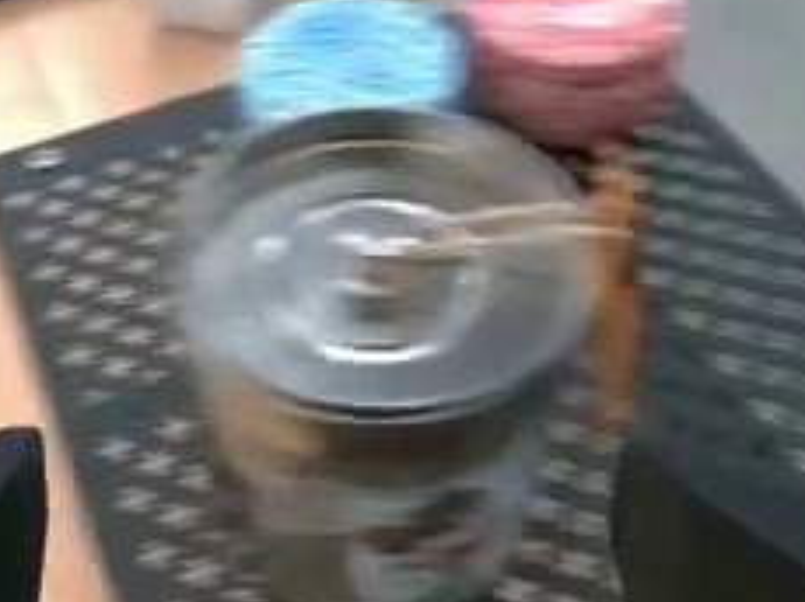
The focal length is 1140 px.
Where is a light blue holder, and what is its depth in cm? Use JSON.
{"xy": [355, 50], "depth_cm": 31.6}
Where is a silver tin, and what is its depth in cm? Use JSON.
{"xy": [376, 355], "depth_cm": 19.2}
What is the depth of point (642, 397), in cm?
28.2
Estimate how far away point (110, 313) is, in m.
0.31
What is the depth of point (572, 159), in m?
0.33
